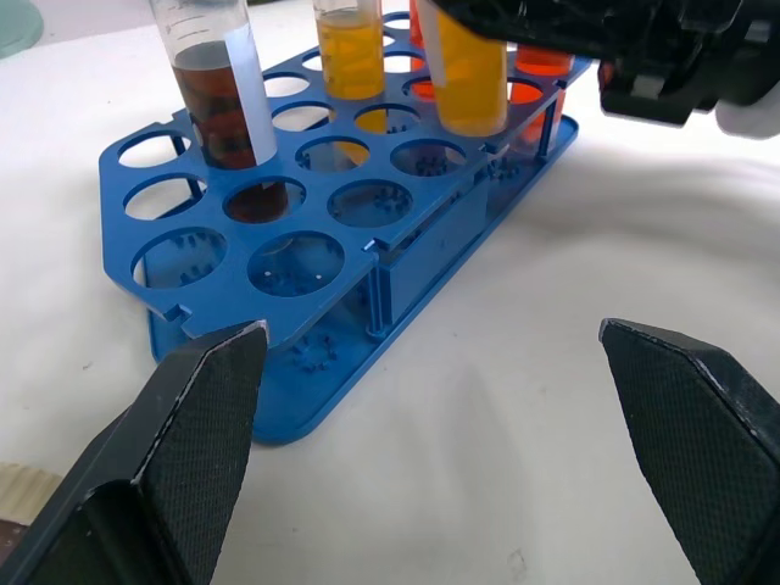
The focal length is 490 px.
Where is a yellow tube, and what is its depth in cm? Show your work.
Pixel: (471, 74)
Opposite edges: (430, 72), (506, 59)
Apparent size = √((506 - 430)² + (72 - 59)²) = 77 px
True size ≈ 2.8 cm
Depth = focal length × true size / apparent size = 490 × 2.8 / 77 = 17.8 cm
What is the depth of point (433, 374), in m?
0.169
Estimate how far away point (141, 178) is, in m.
0.175
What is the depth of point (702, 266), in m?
0.200
